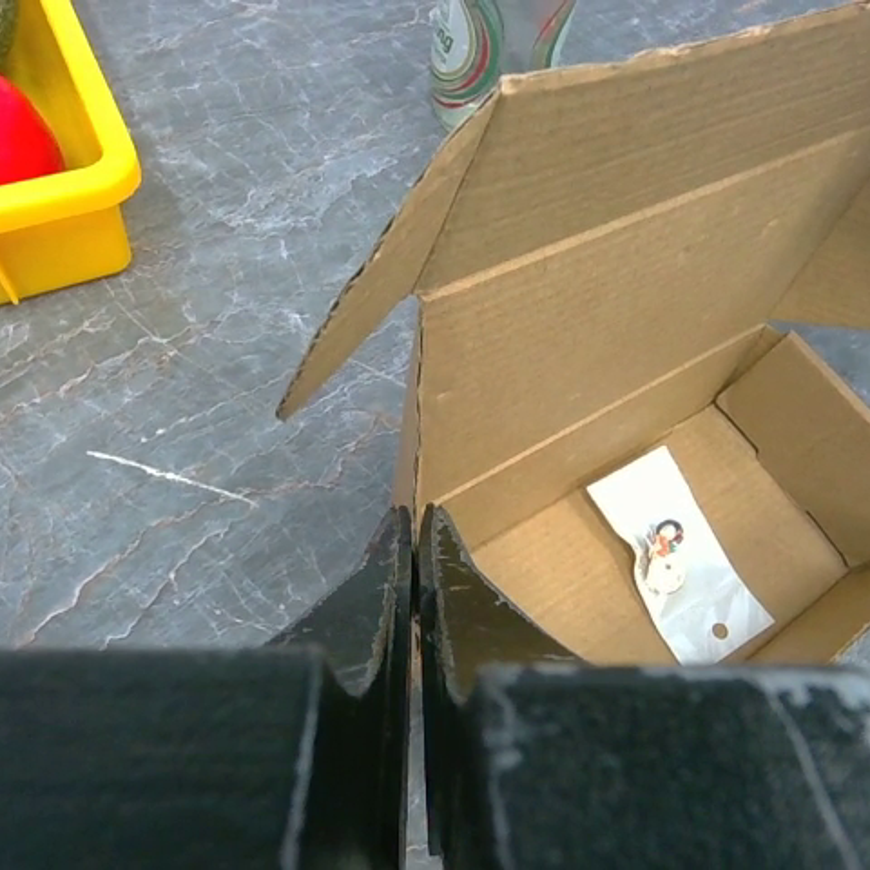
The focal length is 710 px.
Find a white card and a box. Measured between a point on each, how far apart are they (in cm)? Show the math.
White card: at (700, 606), depth ~ 26.3 cm
Box: at (600, 245), depth ~ 14.5 cm
Gap across the image ~ 12.1 cm
Depth gap = 26.3 - 14.5 = 11.8 cm
Total distance = sqrt(gap across the image**2 + depth gap**2) = sqrt(12.1**2 + 11.8**2) = 16.9 cm
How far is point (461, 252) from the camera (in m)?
0.118
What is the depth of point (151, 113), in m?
0.369
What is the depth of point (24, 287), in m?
0.294
